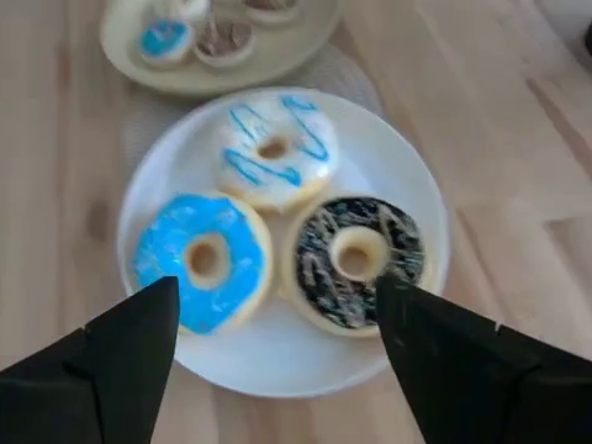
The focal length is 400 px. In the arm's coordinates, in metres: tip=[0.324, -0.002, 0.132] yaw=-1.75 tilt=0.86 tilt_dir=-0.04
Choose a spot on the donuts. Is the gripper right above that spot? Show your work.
Donuts: at (204, 262)
Spot straight below the gripper: (300, 363)
Offset right in the image ≈ -0.049 m
Offset up in the image ≈ 0.050 m
Image right, in the arm's axes = (cos(yaw), sin(yaw)) = (cos(-1.75), sin(-1.75)) = (-0.178, -0.984)
Image up, in the arm's axes = (-sin(yaw), cos(yaw)) = (0.984, -0.178)
Move = offset right · image right + offset up · image up = -0.049 · (-0.178, -0.984) + 0.050 · (0.984, -0.178) = (0.058, 0.039) m
Goal = tip + move = (0.324, -0.002) + (0.058, 0.039) = (0.382, 0.037) m
Length of the move = √(0.058² + 0.039²) = 0.070 m
Lined up (within 0.02 m)? 0.070 ≥ 0.02, so no
